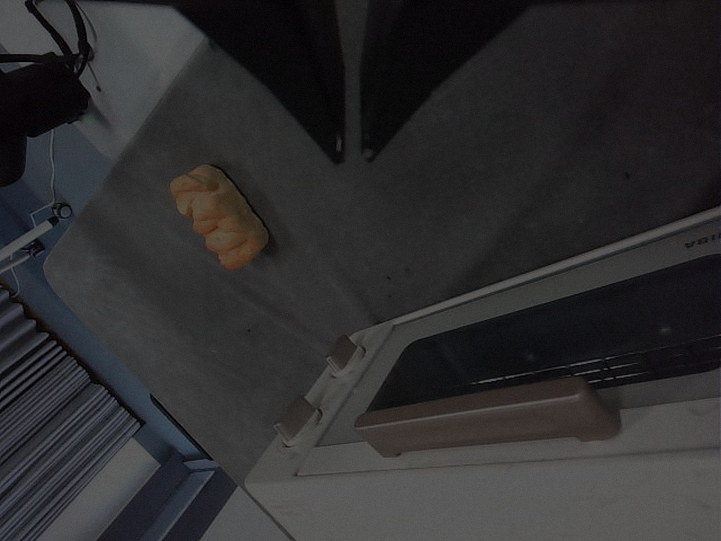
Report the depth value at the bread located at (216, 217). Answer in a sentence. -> From where the picture was taken, the bread located at (216, 217) is about 48.3 centimeters away.
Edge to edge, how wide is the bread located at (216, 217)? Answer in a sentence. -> In reality, the bread located at (216, 217) is 5.9 centimeters wide.
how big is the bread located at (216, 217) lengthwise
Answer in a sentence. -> Along its longest axis, the bread located at (216, 217) measures 10.3 centimeters.
